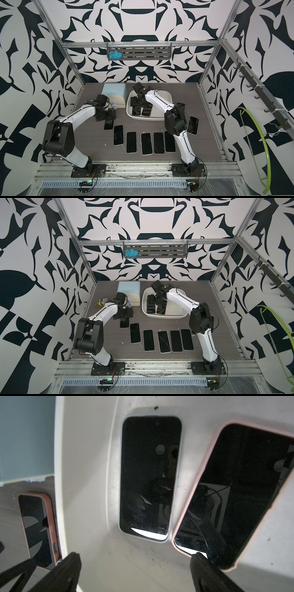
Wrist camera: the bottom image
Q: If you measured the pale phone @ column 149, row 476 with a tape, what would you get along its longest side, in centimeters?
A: 15.0
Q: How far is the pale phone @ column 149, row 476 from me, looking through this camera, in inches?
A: 6.4
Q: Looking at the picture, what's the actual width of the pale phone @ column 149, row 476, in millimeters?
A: 73
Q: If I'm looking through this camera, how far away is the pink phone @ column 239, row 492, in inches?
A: 5.4
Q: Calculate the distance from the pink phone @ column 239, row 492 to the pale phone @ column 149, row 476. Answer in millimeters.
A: 99
